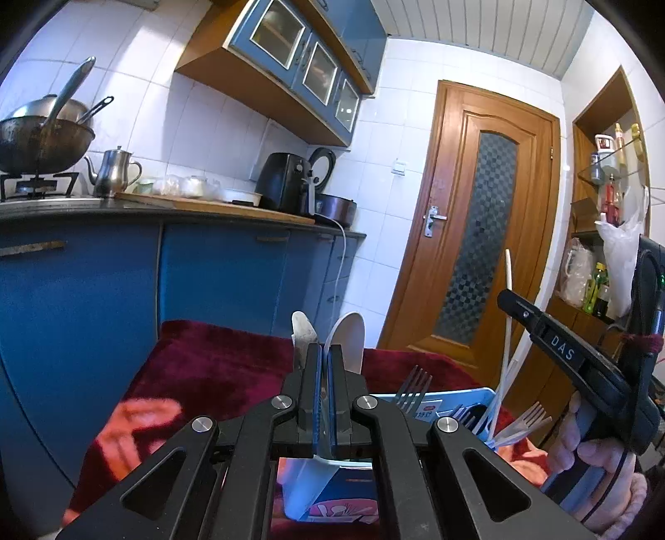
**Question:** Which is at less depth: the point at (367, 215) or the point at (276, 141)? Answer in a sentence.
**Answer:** Of the point at (367, 215) and the point at (276, 141), the shallower in depth is the point at (276, 141).

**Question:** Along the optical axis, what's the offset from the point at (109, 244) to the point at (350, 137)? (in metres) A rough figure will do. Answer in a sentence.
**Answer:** From the camera, the point at (350, 137) is more distant than the point at (109, 244) by 1.1 meters.

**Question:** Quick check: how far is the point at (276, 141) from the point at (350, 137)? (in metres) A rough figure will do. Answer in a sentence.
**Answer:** distance from the point at (276, 141) to the point at (350, 137) is roughly 0.5 meters

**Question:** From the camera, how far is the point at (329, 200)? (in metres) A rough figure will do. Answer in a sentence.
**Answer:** Measured from the camera, the point at (329, 200) is 1.3 meters away.

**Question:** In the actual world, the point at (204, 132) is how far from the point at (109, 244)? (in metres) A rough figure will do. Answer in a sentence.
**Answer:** A string stretched from the point at (204, 132) to the point at (109, 244) would measure 0.8 meters.

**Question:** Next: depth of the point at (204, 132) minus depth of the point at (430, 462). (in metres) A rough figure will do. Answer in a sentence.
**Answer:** Relative to the camera, the point at (204, 132) is deeper than the point at (430, 462) by 0.8 meters.

